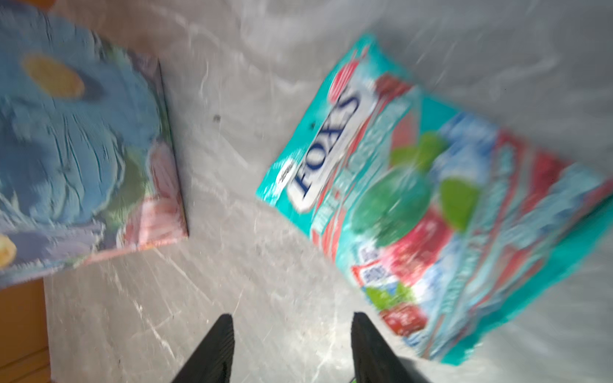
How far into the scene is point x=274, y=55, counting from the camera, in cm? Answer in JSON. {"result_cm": 21.5}
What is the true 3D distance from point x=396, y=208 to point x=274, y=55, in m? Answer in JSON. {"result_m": 0.162}
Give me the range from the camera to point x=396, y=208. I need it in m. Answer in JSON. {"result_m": 0.141}
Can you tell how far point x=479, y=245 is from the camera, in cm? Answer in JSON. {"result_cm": 12.5}
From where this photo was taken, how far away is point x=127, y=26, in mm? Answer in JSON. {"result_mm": 320}
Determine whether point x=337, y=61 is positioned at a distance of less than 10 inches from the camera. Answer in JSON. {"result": true}
